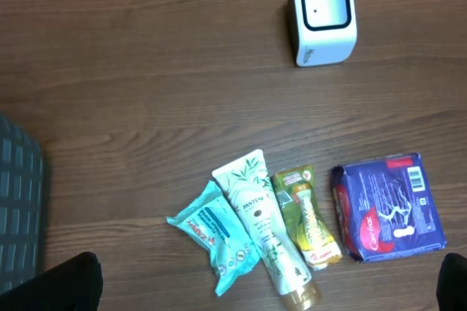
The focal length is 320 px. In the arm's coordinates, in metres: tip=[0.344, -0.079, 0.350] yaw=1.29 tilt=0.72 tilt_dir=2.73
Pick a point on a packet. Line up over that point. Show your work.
Packet: at (207, 220)
Spot straight below the gripper: (232, 249)
Offset right in the picture ≈ -0.034 m
Offset up in the picture ≈ 0.036 m
Picture right, in the arm's axes = (cos(yaw), sin(yaw)) = (cos(1.29), sin(1.29)) = (0.277, 0.961)
Picture up, in the arm's axes = (-sin(yaw), cos(yaw)) = (-0.961, 0.277)
Move = offset right × picture right + offset up × picture up = -0.034 × (0.277, 0.961) + 0.036 × (-0.961, 0.277) = (-0.044, -0.023) m
New position = tip + move = (0.344, -0.079) + (-0.044, -0.023) = (0.300, -0.102) m
Distance to move = √((-0.044)² + (-0.023)²) = 0.050 m
Already lined up (within 0.02 m)? 0.050 ≥ 0.02, so no
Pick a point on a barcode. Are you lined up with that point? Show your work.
Barcode: at (414, 170)
Spot straight below the gripper: (232, 249)
Offset right in the picture ≈ 0.239 m
Offset up in the picture ≈ 0.103 m
Picture right, in the arm's axes = (cos(yaw), sin(yaw)) = (cos(1.29), sin(1.29)) = (0.277, 0.961)
Picture up, in the arm's axes = (-sin(yaw), cos(yaw)) = (-0.961, 0.277)
Move = offset right × picture right + offset up × picture up = 0.239 × (0.277, 0.961) + 0.103 × (-0.961, 0.277) = (-0.033, 0.258) m
New position = tip + move = (0.344, -0.079) + (-0.033, 0.258) = (0.311, 0.179) m
Distance to move = √((-0.033)² + 0.258²) = 0.260 m
Lined up (within 0.02 m)? 0.260 ≥ 0.02, so no
